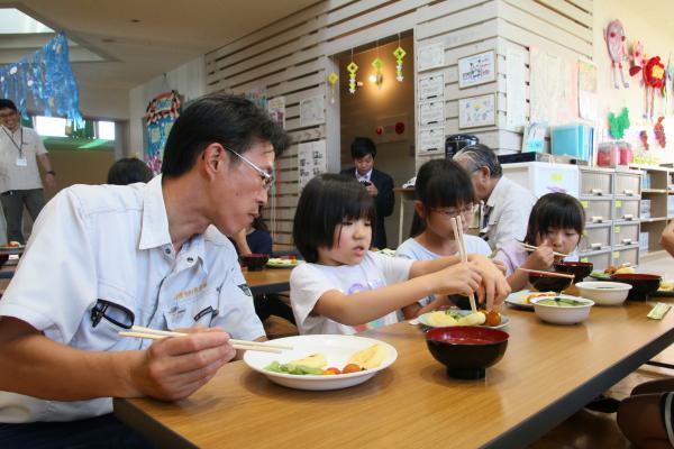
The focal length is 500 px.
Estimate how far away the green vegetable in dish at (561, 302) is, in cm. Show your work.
Endpoints: (535, 299), (589, 302)
Physical size ≈ 15.8 cm
Size in pixels = √((589 − 535)² + (302 − 299)²) = 54 px
Depth = focal length × physical size ÷ size in pixels = 500 × 15.8 ÷ 54 = 146.3 cm
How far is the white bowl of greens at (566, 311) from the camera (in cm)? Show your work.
Endpoints: (532, 304), (594, 304)
Physical size ≈ 17.1 cm
Size in pixels = 594 − 532 = 62 px
Depth = focal length × physical size ÷ size in pixels = 500 × 17.1 ÷ 62 = 137.9 cm
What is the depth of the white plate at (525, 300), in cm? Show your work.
Endpoints: (508, 295), (555, 295)
Physical size ≈ 15.4 cm
Size in pixels = 555 − 508 = 47 px
Depth = focal length × physical size ÷ size in pixels = 500 × 15.4 ÷ 47 = 163.8 cm
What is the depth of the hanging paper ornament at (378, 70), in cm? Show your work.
Endpoints: (377, 56), (379, 87)
Physical size ≈ 34.0 cm
Size in pixels = √((379 − 377)² + (87 − 56)²) = 31 px
Depth = focal length × physical size ÷ size in pixels = 500 × 34.0 ÷ 31 = 548.4 cm
